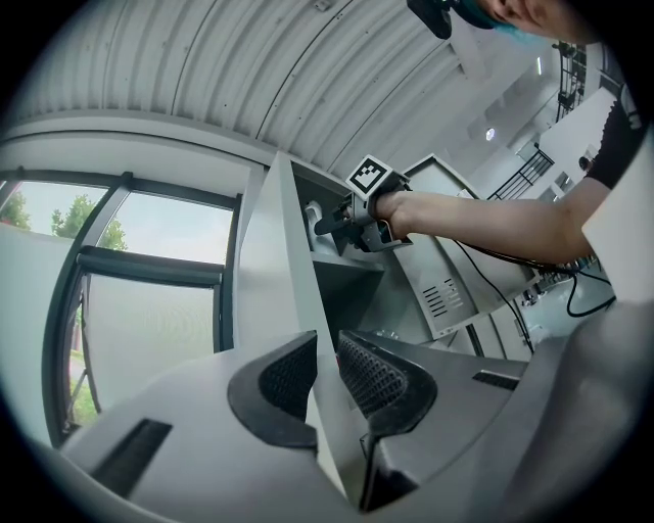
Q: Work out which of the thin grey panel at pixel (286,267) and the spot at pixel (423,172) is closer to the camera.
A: The thin grey panel at pixel (286,267)
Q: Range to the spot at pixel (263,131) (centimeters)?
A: 99.3 centimeters
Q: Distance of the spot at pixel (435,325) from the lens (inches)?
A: 10.6 inches
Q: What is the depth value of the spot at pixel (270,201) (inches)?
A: 10.2 inches
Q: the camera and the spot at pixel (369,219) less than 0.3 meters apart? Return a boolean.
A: True
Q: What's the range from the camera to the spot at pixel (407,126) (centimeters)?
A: 115.6 centimeters
